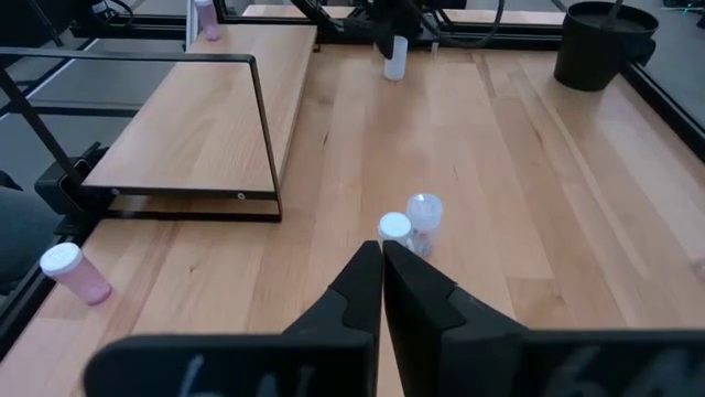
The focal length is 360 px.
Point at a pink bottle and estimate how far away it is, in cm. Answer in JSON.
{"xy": [64, 265], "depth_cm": 27.6}
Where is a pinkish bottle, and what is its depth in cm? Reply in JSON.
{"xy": [206, 20], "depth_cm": 58.0}
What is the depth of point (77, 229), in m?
0.365
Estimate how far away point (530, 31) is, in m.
0.691
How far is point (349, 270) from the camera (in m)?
0.082
